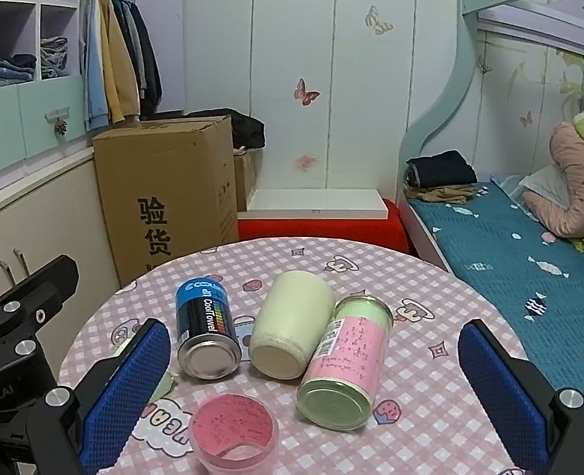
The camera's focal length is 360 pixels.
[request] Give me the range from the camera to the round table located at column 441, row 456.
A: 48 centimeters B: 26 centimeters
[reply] B
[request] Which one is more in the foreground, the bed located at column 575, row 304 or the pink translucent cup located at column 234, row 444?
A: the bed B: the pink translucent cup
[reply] B
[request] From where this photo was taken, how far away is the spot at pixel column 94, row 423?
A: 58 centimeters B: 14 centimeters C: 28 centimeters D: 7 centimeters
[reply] D
